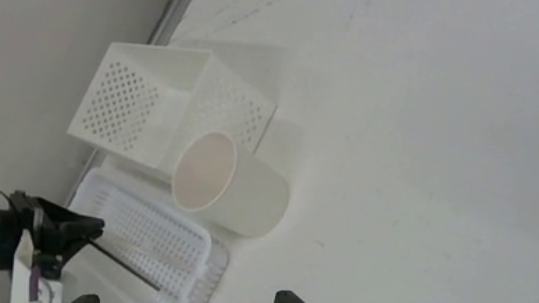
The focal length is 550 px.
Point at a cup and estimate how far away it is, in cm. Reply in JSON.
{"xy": [242, 191], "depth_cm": 46.3}
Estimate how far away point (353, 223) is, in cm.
45.4
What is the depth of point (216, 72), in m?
0.500
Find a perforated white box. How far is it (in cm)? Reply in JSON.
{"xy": [153, 97], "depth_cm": 69.5}
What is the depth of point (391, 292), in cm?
41.0
